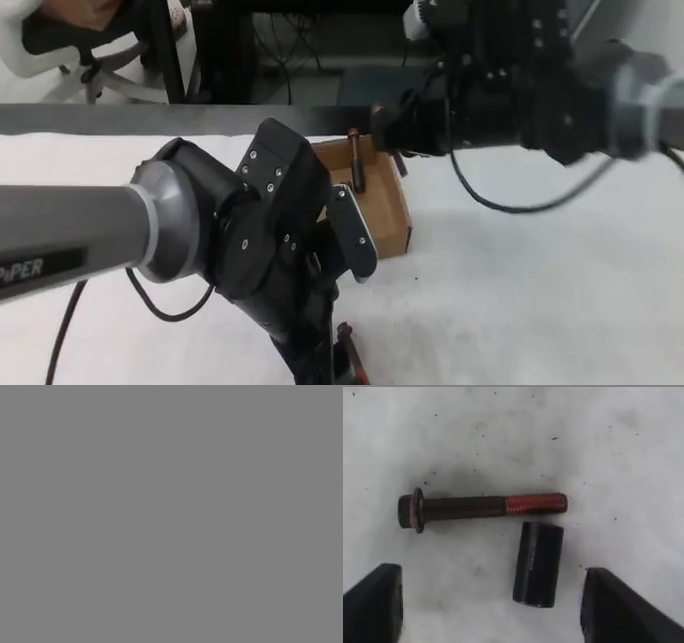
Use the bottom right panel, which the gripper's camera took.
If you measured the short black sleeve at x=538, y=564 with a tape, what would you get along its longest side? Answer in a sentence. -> Based on the photo, the length of the short black sleeve at x=538, y=564 is estimated at 3.5 cm.
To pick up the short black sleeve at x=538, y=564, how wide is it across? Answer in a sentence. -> The true width of the short black sleeve at x=538, y=564 is 1.8 cm.
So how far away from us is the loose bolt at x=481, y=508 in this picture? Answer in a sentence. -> The z-distance from the camera to the loose bolt at x=481, y=508 is 17.0 cm.
